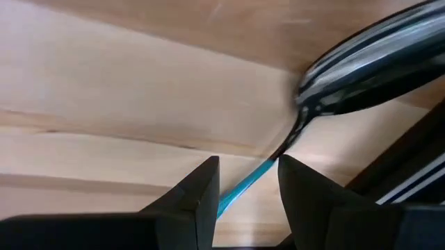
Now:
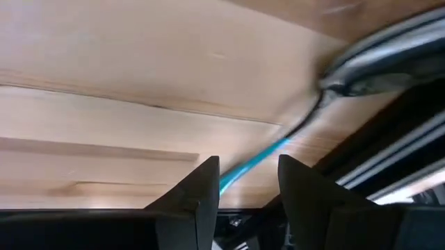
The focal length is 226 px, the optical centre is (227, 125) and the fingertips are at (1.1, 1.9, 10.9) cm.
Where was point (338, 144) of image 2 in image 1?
[351, 180]
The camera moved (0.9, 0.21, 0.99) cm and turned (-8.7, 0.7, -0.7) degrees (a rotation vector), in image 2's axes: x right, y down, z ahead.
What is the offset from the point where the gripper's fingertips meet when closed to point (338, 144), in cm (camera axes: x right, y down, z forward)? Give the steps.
In image 1: (351, 180)
Lens distortion: small
Corrected for the turn = (351, 180) rotated by (8.7, -0.7, 0.7) degrees = (344, 146)
Parallax in x = 344 - 338 = 6 px, too small to triangulate
Depth by eye ≈ 13.9 cm
Right of the camera = (x - centre x) × depth / focal length = (338 - 227) × 13.9 / 226 = 6.8 cm
Down from the camera = (y - centre y) × depth / focal length = (144 - 125) × 13.9 / 226 = 1.2 cm
From the fingertips = (right, down, depth) - fingertips = (6.8, 1.2, 13.9) - (1.1, 1.9, 10.9) = (5.7, -0.7, 3.0) cm
Between the fingers? no
